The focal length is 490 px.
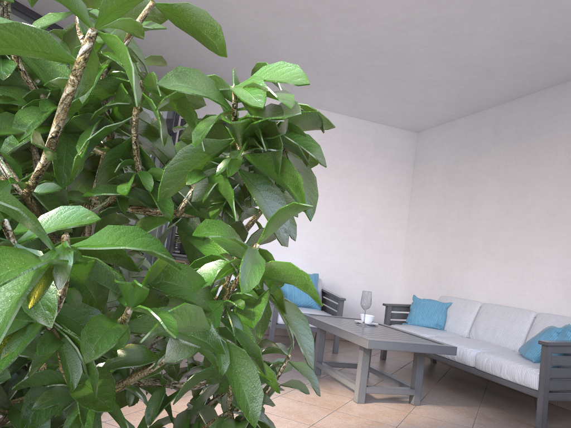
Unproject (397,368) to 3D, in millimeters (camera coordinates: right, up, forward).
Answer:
(1112, -1539, 4919)

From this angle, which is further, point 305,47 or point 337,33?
point 305,47

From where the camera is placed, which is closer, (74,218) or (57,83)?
(74,218)

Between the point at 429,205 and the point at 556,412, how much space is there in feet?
9.58

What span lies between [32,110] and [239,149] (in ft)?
0.51

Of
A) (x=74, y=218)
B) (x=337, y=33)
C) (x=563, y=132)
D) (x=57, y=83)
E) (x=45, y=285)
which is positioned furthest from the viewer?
(x=563, y=132)

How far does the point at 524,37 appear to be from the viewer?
3.90 meters

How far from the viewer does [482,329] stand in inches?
186

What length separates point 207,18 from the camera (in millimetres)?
354

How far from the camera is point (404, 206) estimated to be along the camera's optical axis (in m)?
6.72

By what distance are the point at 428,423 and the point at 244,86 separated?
11.0 feet

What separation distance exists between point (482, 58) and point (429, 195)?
7.58 ft

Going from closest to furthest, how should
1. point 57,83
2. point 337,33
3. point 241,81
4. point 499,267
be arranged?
point 57,83 → point 337,33 → point 499,267 → point 241,81

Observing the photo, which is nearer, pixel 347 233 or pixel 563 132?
pixel 563 132

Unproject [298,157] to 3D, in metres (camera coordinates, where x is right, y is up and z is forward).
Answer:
(0.01, 0.04, 0.40)

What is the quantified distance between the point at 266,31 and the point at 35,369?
4472 mm

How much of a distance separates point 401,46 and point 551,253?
7.54 feet

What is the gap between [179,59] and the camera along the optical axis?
17.4 feet

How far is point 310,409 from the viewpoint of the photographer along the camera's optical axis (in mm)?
3136

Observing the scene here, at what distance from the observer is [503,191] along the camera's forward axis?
16.9 ft

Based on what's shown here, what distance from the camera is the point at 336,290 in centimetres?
632

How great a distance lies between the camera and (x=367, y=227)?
6511 millimetres

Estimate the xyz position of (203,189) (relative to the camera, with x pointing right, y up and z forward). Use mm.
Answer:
(-55, 17, 332)
